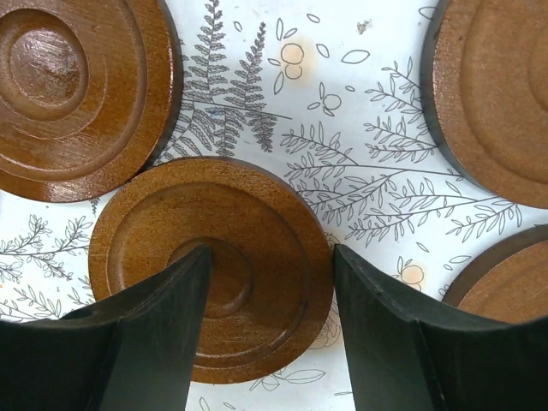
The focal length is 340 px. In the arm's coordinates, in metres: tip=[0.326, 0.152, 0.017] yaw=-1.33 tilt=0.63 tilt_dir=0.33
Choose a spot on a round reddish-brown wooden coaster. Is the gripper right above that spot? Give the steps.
Round reddish-brown wooden coaster: at (248, 205)
Spot straight below the gripper: (271, 252)
Offset right in the image ≈ -0.009 m
Offset up in the image ≈ 0.023 m
Image right, in the arm's axes = (cos(yaw), sin(yaw)) = (cos(-1.33), sin(-1.33)) = (0.238, -0.971)
Image up, in the arm's axes = (-sin(yaw), cos(yaw)) = (0.971, 0.238)
Move = offset right · image right + offset up · image up = -0.009 · (0.238, -0.971) + 0.023 · (0.971, 0.238) = (0.020, 0.014) m
New position = tip + move = (0.326, 0.152) + (0.020, 0.014) = (0.346, 0.166) m
Distance to move = √(0.020² + 0.014²) = 0.024 m
Lined up (within 0.02 m)? 0.024 ≥ 0.02, so no
